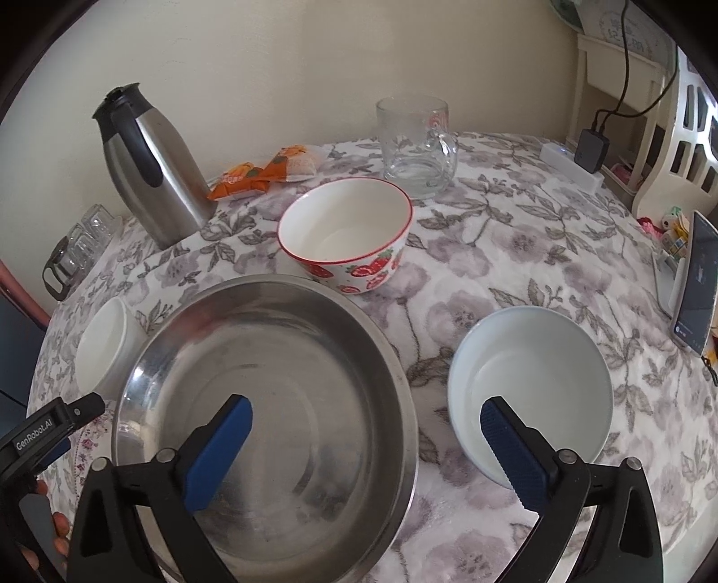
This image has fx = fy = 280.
<question>Estimate the distance between the camera and the spot at 293,412. A rough figure will do.</question>
<answer>7 inches</answer>
<question>For this image, is the spot at 187,358 less than 10 inches away from the camera?</question>
<answer>yes</answer>
<question>So how far away from us is the spot at 482,508 in this picture? A rough figure will do.</question>
<answer>5 inches</answer>
<question>How far does the camera sit from the spot at 414,337? A rough figure will do.</question>
<answer>8 inches</answer>
